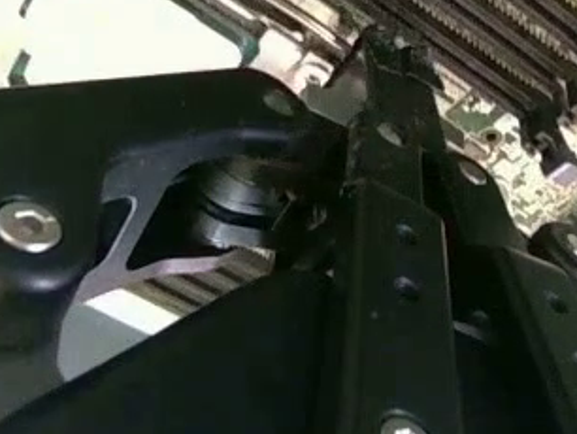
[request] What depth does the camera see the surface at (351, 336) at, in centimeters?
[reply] 7.3 centimeters
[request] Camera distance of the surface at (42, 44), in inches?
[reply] 6.6 inches
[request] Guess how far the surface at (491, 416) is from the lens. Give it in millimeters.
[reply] 80 millimeters
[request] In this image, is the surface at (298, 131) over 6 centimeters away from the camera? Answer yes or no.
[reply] yes
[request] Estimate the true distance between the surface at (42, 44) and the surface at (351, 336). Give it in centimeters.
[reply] 12.2 centimeters
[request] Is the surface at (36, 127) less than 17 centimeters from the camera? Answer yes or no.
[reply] yes
